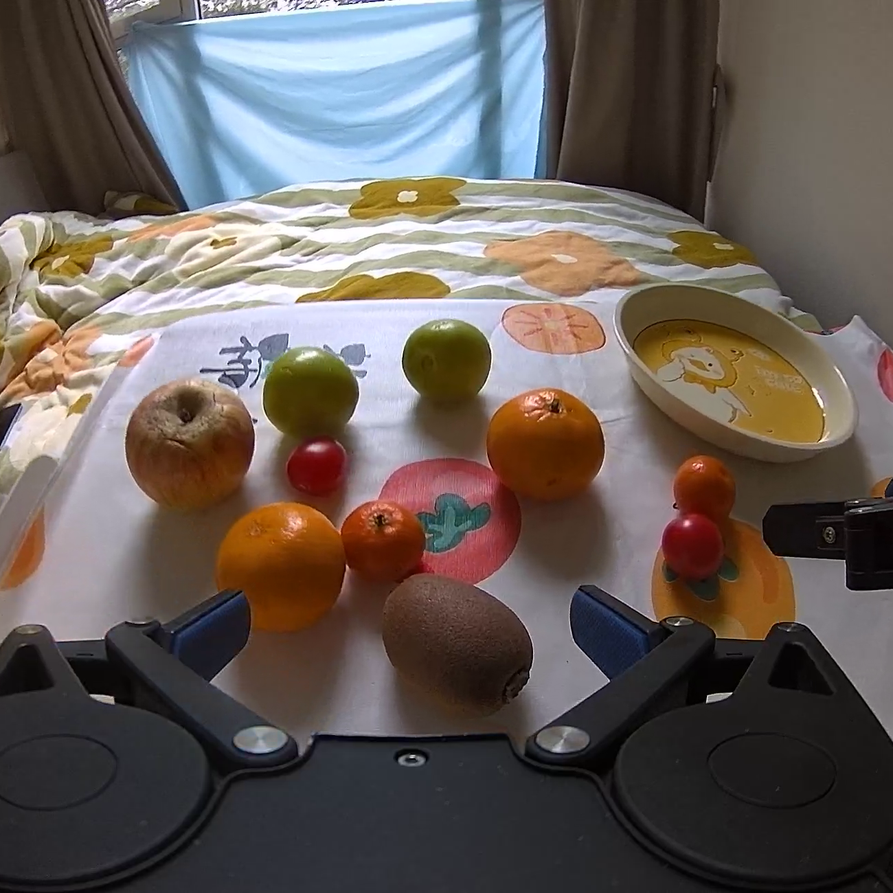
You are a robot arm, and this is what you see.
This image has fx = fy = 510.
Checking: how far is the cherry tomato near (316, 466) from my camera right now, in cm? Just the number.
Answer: 26.2
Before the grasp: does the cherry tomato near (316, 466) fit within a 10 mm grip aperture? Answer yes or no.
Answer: no
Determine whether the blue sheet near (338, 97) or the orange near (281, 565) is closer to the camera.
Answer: orange
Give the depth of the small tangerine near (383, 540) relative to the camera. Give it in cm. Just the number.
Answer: 22.0
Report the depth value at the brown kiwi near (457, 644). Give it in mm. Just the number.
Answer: 176
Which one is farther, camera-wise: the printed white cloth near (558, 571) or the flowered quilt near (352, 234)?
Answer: flowered quilt
